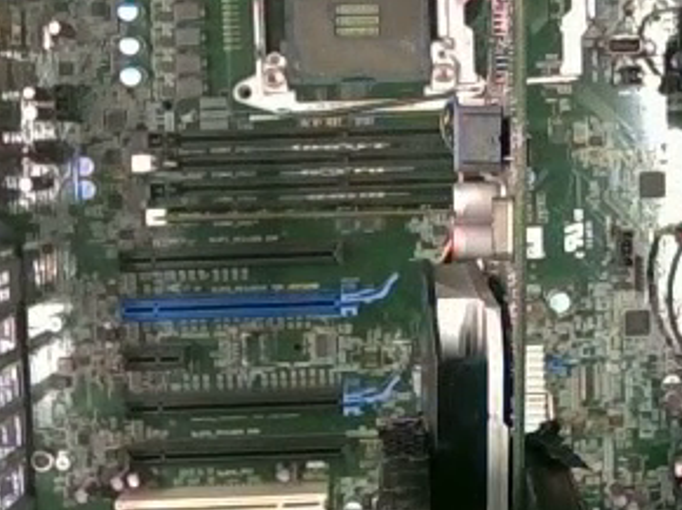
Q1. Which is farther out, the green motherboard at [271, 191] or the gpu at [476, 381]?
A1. the green motherboard

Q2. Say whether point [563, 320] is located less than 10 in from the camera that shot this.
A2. no

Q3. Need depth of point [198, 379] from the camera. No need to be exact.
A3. 40 cm

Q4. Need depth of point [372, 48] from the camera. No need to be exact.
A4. 38 cm

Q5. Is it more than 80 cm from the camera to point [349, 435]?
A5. no

